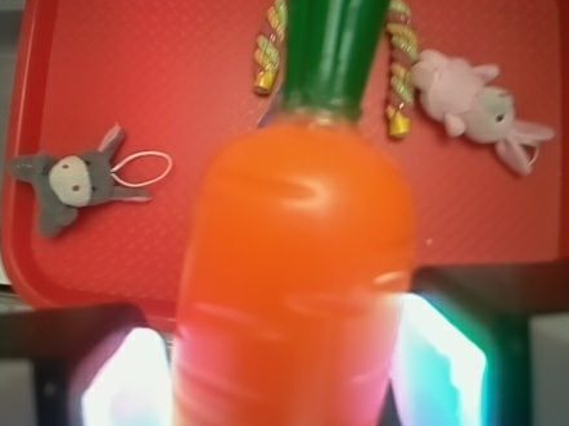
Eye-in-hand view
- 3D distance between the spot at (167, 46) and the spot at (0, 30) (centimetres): 14.0
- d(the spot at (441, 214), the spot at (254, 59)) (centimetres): 16.6
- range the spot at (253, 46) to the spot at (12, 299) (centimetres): 25.8
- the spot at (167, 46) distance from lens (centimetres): 29.5
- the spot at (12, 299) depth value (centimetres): 30.8
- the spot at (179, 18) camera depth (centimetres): 29.5
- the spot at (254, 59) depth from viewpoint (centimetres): 28.4
